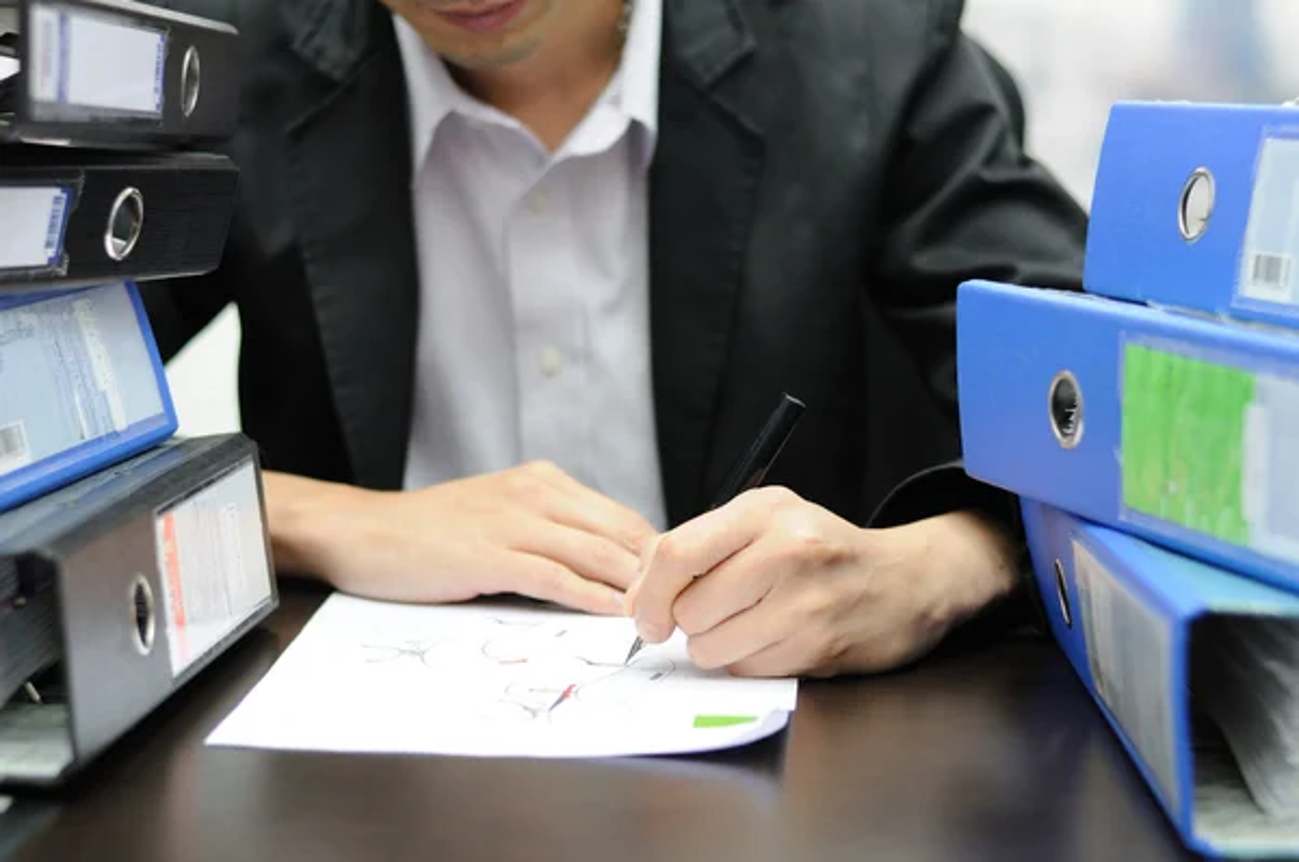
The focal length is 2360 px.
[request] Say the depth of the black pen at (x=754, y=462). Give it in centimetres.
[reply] 101.9 centimetres.
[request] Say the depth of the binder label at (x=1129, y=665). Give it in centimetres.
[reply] 85.8 centimetres.
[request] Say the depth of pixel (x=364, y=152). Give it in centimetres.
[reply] 130.0 centimetres.
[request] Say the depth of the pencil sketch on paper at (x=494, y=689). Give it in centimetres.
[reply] 94.3 centimetres.
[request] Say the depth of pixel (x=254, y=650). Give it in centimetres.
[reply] 100.1 centimetres.
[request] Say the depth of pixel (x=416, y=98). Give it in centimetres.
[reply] 131.4 centimetres.
